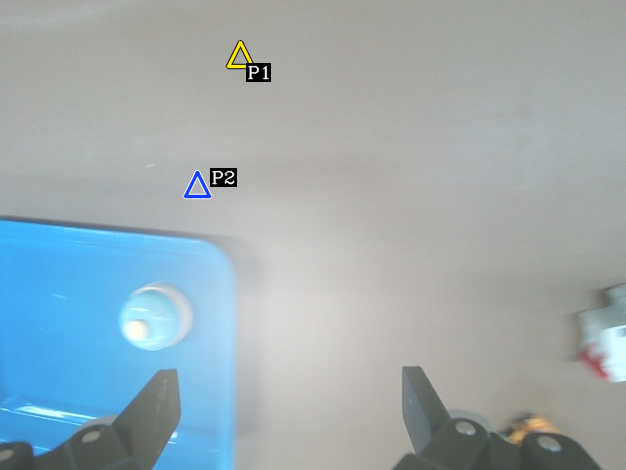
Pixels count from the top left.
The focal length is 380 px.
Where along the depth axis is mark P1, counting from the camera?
326 millimeters
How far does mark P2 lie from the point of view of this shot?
355 millimeters
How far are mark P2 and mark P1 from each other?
122 millimeters
